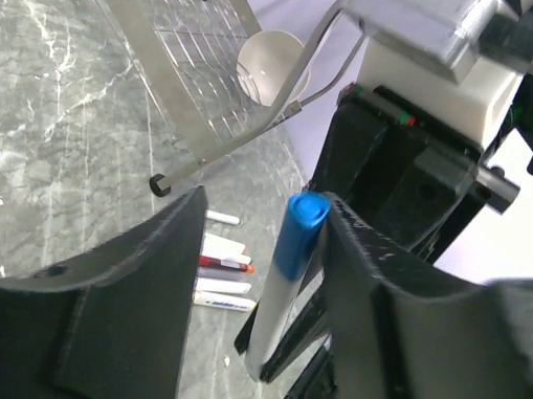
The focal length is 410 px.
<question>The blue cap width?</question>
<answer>0.4 inches</answer>
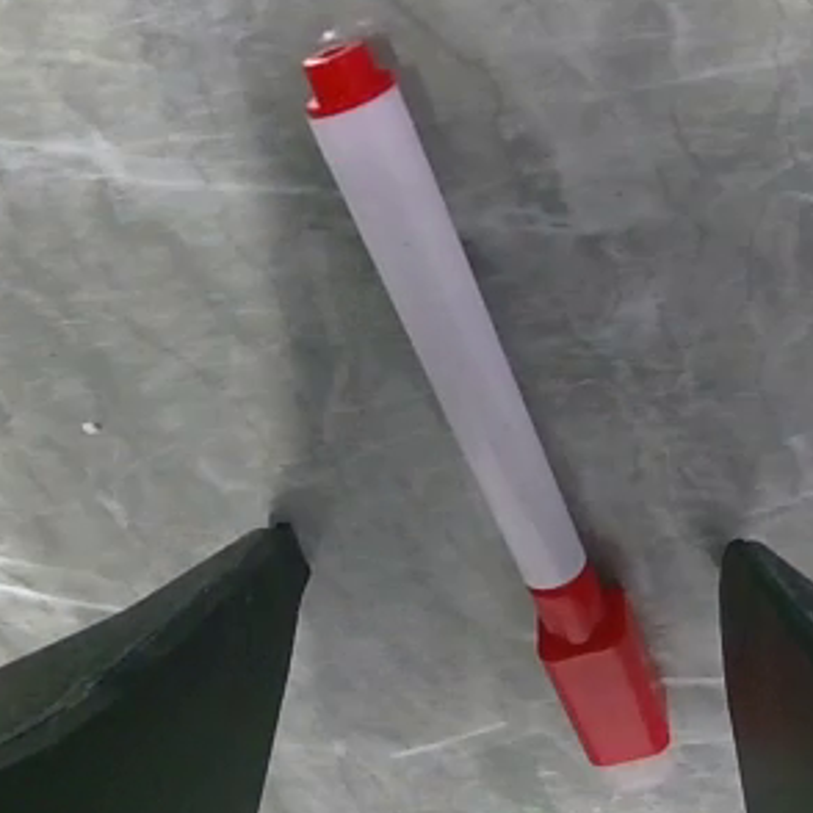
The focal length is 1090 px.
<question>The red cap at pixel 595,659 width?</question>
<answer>0.5 inches</answer>
